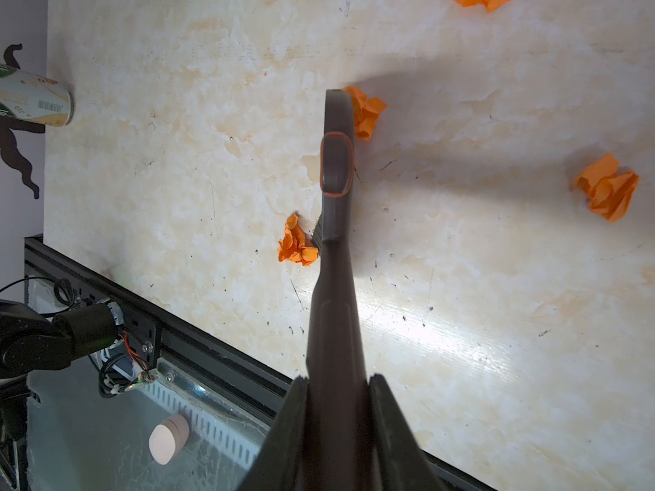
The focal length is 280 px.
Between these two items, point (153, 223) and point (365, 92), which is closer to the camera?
point (365, 92)

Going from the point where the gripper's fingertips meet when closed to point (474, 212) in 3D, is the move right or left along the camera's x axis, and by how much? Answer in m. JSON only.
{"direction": "right", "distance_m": 0.115}

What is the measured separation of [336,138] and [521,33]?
0.173 metres

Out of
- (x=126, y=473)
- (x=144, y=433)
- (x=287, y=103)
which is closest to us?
(x=287, y=103)

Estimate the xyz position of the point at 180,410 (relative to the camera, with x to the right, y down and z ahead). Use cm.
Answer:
(-20.0, 21.0, 39.6)

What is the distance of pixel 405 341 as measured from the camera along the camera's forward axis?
0.823 feet

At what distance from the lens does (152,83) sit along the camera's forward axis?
36.4 cm

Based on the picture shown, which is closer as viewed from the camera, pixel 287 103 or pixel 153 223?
pixel 287 103

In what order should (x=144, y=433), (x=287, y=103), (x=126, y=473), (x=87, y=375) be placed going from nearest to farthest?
(x=287, y=103) < (x=144, y=433) < (x=126, y=473) < (x=87, y=375)

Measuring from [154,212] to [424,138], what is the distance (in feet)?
1.180

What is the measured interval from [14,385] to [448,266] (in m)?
0.881

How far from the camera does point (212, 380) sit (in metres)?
0.367

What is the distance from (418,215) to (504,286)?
84mm

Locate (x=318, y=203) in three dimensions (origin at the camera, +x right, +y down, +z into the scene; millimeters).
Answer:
(-8, -41, 275)

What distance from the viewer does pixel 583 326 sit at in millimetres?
192

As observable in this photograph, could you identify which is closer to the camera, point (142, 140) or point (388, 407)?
point (388, 407)

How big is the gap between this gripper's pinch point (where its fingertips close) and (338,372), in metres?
0.015

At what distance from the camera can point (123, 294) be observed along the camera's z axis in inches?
17.15

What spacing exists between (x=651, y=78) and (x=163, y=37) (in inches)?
18.80

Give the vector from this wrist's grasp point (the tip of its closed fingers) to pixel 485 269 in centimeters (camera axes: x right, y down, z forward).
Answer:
(12.4, -2.9, 11.9)

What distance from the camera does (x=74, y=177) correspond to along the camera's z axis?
46.9cm

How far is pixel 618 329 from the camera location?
7.22 inches

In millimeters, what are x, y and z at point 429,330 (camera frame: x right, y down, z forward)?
(89, 69, 240)

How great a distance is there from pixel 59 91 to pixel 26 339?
346mm

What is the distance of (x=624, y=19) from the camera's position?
0.539 ft

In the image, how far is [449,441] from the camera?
242mm

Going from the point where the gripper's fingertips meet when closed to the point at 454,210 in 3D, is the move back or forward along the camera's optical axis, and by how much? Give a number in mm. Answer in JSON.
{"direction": "forward", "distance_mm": 125}
